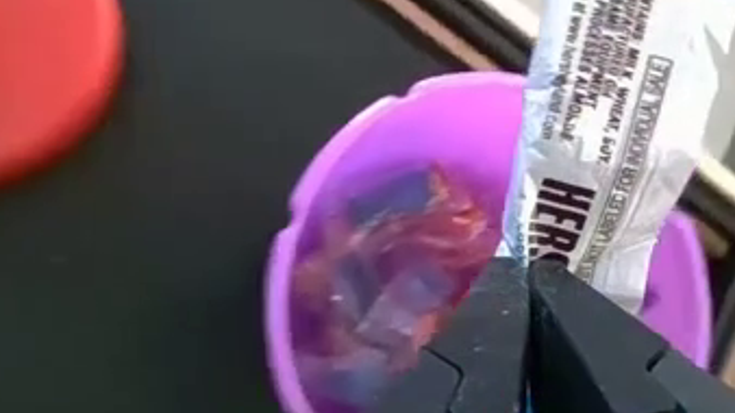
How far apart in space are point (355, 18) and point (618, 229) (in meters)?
0.31

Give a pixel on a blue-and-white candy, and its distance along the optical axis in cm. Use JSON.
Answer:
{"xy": [629, 59], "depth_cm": 10.4}

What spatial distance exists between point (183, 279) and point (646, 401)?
1.056 ft

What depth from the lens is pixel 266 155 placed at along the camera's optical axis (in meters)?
0.38

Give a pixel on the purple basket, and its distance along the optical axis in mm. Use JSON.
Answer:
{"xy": [407, 266], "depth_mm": 358}

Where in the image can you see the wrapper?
(566, 246)

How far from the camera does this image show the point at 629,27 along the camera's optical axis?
0.337 ft

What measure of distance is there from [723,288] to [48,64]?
1.296 feet

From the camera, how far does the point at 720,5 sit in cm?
10.0

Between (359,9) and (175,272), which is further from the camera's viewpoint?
(359,9)

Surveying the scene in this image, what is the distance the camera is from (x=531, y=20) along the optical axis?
410 millimetres

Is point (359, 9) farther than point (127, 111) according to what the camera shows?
Yes

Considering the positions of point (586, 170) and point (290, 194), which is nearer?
point (586, 170)

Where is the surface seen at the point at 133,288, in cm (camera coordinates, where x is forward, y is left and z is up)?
(35.7, 11.0, -3.8)

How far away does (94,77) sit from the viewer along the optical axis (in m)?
0.34

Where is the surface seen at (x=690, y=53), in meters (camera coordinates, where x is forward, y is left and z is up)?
(0.102, -0.050, 0.024)

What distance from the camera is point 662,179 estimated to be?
108mm

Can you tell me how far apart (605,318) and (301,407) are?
17.4cm

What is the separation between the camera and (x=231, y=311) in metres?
0.37

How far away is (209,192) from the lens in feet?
1.21
